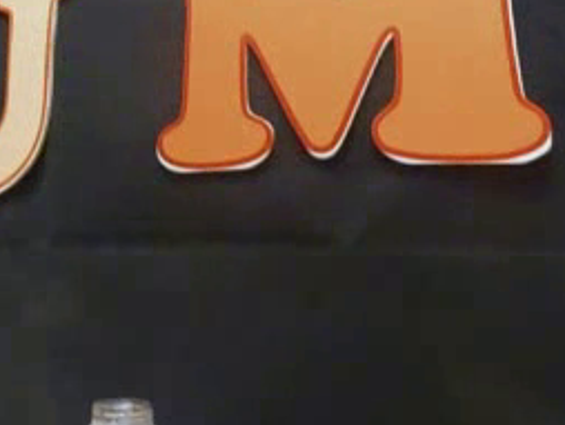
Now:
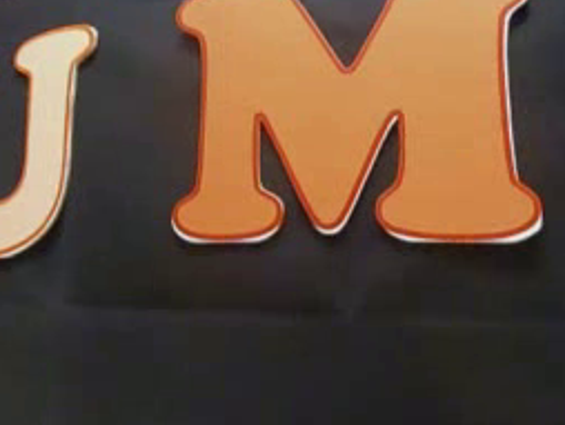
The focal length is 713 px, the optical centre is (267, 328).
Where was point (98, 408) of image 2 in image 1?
[86, 352]
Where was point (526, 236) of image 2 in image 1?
[535, 157]
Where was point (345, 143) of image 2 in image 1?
[338, 63]
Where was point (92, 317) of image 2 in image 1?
[76, 257]
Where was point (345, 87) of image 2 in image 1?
[337, 7]
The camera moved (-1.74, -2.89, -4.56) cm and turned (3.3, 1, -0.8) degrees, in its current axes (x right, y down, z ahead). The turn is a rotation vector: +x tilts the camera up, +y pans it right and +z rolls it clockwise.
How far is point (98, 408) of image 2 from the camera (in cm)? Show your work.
Match in image 1: (86, 352)
Lens distortion: too large to triangulate
Depth ≈ 74.2 cm
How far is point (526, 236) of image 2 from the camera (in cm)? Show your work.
Match in image 1: (535, 157)
Lens distortion: too large to triangulate
Depth ≈ 58.2 cm
